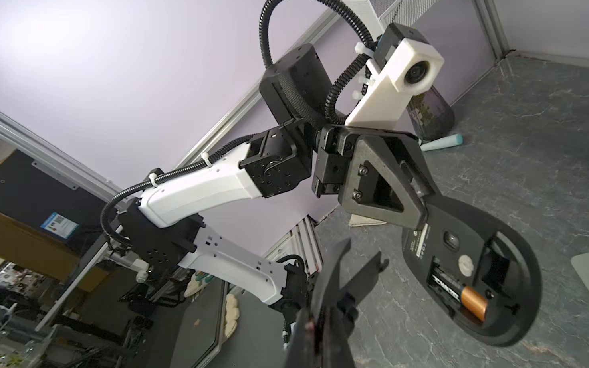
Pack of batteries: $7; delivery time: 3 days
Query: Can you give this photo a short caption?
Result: A robot arm holds up a black computer mouse with its battery compartment open.
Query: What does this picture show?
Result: It shows a robot arm gripping a dark, mouse-like device with a battery in its open compartment.
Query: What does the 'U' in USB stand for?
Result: Universal
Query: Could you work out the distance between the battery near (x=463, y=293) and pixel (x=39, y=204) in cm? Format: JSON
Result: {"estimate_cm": 97.6}
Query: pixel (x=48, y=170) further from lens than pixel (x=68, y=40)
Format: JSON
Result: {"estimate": true}
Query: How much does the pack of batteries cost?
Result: $7
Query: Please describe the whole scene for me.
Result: A black and white robot arm with a small camera mounted on it is gripping a dark, rounded device whose open compartment holds a battery. Below it is a grey, stone-patterned surface, with pale walls behind. On the left, a cluttered room can be seen in the background.
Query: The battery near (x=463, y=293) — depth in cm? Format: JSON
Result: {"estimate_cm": 13.6}
